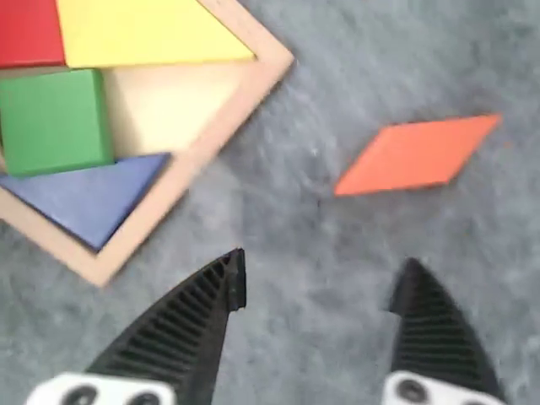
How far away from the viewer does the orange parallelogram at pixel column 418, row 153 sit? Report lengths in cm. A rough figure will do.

approx. 16 cm

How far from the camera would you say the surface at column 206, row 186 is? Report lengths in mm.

approx. 162 mm

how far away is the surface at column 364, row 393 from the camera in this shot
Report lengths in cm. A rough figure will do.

approx. 18 cm

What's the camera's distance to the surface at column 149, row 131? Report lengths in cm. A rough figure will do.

approx. 15 cm

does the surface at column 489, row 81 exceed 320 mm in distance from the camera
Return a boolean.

false

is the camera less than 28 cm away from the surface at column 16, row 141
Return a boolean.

true

